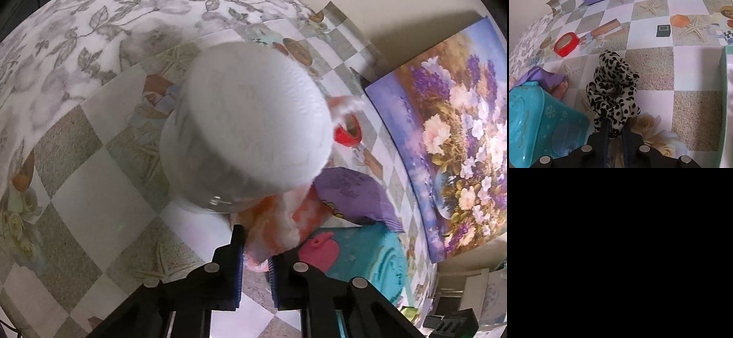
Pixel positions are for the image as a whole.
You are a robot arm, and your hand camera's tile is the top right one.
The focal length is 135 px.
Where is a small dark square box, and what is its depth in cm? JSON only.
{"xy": [663, 31], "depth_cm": 17.2}
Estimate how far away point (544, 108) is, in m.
0.10
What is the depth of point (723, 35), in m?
0.13
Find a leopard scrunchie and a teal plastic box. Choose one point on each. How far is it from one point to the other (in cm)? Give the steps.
Leopard scrunchie: pixel (614, 94), depth ≈ 13.5 cm
Teal plastic box: pixel (534, 125), depth ≈ 9.0 cm
Difference across the image ≈ 6.7 cm
Depth difference = 13.5 − 9.0 = 4.5 cm
Distance = √(difference across the image² + depth difference²) = √(6.7² + 4.5²) = 8.1 cm
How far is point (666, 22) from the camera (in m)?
0.18
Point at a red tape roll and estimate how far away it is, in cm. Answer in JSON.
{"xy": [566, 44], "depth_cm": 24.4}
